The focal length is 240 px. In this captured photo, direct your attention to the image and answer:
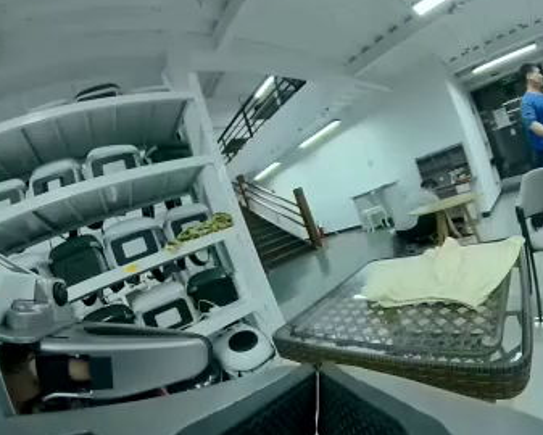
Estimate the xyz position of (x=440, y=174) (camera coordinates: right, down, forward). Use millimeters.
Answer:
(2800, -797, 3510)

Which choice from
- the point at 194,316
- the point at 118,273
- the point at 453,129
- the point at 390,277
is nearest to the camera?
the point at 390,277

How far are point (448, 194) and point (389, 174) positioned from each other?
121.4 centimetres

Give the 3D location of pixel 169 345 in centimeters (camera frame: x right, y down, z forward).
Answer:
(-6.2, 7.3, 13.1)

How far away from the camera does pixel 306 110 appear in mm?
4601

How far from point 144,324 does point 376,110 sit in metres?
4.895

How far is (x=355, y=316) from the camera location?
0.597 meters

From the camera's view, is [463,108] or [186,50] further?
[463,108]

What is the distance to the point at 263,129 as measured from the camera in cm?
538.1

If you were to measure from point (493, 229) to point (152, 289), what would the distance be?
3.663 m

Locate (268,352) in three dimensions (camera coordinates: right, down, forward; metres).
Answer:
(-0.040, 0.790, 1.324)

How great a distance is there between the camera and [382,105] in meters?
4.198

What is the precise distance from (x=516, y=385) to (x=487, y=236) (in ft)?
10.172

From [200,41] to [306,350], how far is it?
2.607 metres

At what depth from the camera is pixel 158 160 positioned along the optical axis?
1.421 metres

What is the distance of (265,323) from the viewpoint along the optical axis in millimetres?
1666

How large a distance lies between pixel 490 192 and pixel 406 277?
4.509 m

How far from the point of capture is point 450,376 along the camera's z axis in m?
0.265

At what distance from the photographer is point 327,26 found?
2.433 meters

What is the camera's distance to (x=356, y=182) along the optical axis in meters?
4.907

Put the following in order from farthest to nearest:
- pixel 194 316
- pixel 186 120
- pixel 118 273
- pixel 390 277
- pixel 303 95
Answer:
1. pixel 303 95
2. pixel 186 120
3. pixel 194 316
4. pixel 118 273
5. pixel 390 277

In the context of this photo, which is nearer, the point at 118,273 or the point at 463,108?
the point at 118,273

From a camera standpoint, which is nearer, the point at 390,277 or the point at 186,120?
the point at 390,277
